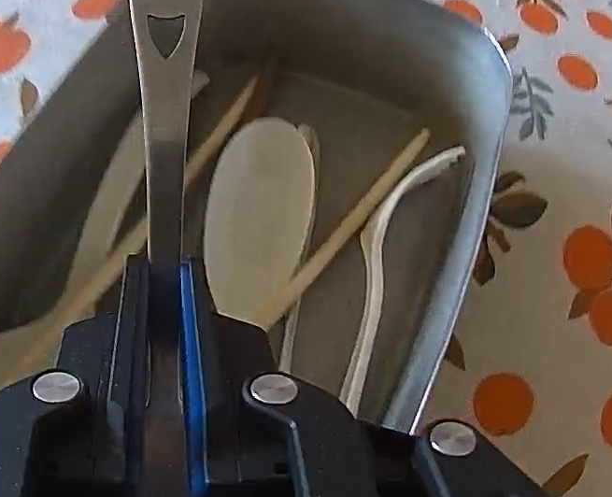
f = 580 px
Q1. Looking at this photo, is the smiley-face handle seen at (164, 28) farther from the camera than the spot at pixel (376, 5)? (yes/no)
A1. No

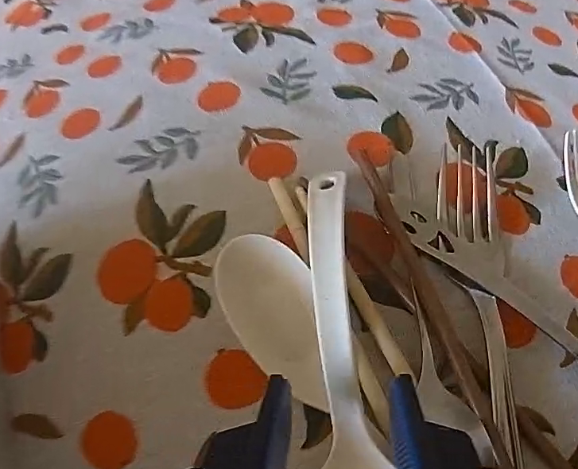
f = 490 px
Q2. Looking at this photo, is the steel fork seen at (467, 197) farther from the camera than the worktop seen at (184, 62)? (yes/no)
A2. No

